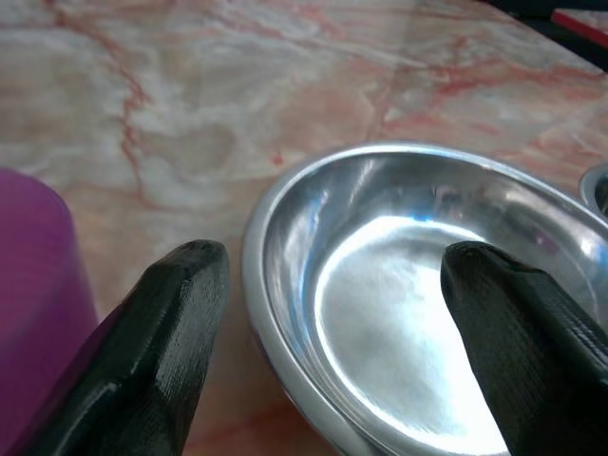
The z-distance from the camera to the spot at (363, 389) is 5.9 in.
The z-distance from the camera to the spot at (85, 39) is 15.1 in.
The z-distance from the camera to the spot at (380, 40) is 19.3 in.
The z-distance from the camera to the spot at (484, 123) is 13.5 in.
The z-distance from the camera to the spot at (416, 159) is 7.9 in.
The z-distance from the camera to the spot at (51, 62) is 13.3 in.
